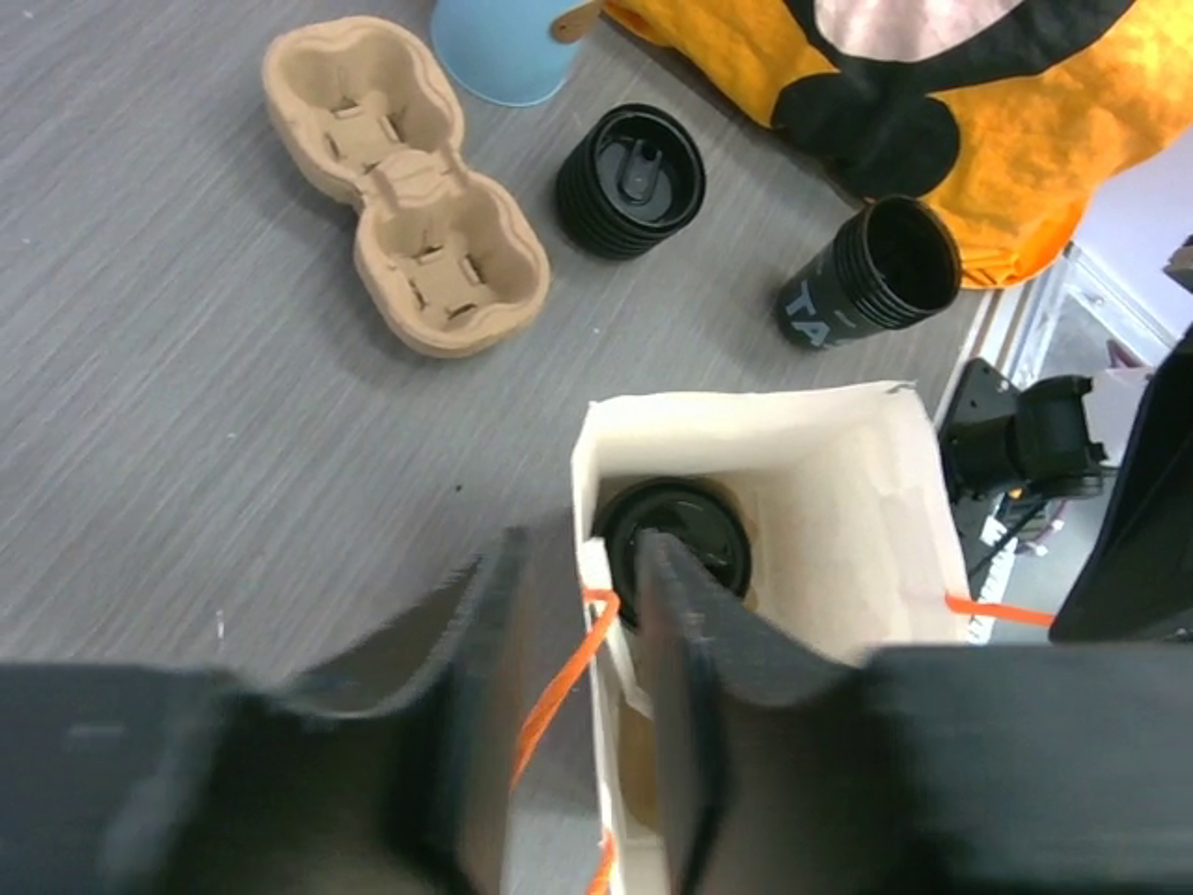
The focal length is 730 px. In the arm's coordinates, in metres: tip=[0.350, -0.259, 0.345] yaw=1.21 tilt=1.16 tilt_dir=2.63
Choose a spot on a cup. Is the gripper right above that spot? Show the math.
Cup: pixel (826, 306)
Where the gripper would land: (404, 609)
Gap right in the picture ~ 0.277 m
Gap up in the picture ~ 0.216 m
Picture right, in the arm's axes = (cos(yaw), sin(yaw)) = (cos(1.21), sin(1.21)) = (0.353, 0.936)
Picture up, in the arm's axes = (-sin(yaw), cos(yaw)) = (-0.936, 0.353)
Move = gap right * picture right + gap up * picture up = 0.277 * (0.353, 0.936) + 0.216 * (-0.936, 0.353) = (-0.104, 0.336) m
Target = tip + move = (0.350, -0.259) + (-0.104, 0.336) = (0.246, 0.077) m
Distance to move = sqrt((-0.104)**2 + 0.336**2) = 0.352 m
Lined up (within 0.02 m)? 0.352 >= 0.02, so no
